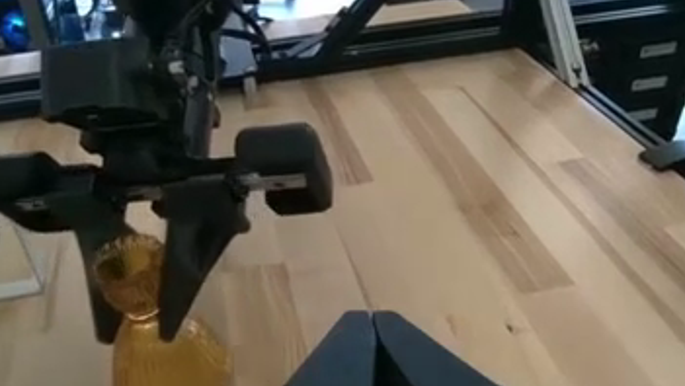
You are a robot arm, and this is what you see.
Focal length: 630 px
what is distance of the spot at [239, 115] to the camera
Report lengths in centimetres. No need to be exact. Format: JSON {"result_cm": 64}
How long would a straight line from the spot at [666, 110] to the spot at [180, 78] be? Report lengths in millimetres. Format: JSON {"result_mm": 709}
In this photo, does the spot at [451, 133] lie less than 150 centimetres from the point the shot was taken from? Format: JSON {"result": true}
